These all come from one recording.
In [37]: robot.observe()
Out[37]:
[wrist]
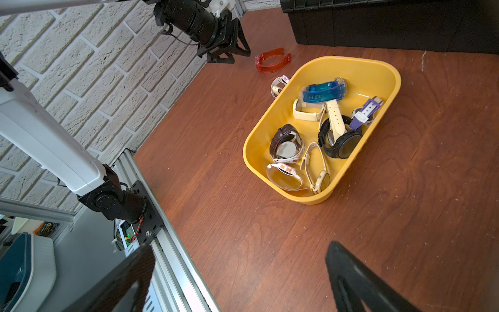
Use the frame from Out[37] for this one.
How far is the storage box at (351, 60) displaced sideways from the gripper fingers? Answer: 182 millimeters to the right
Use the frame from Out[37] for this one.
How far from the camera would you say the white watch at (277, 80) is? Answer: Roughly 434 millimeters
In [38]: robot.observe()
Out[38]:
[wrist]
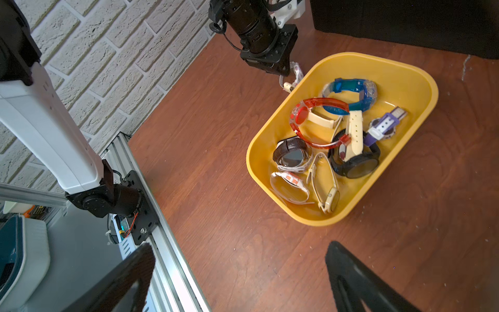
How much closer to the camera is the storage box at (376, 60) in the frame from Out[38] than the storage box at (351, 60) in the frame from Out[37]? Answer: 43 millimeters
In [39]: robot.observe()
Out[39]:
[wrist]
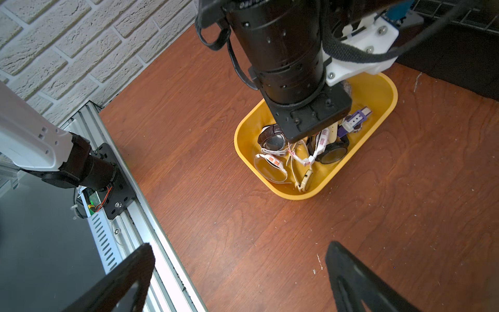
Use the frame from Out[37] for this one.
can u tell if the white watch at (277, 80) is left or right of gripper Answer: Right
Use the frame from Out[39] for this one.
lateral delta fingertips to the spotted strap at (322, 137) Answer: 123 millimeters to the right
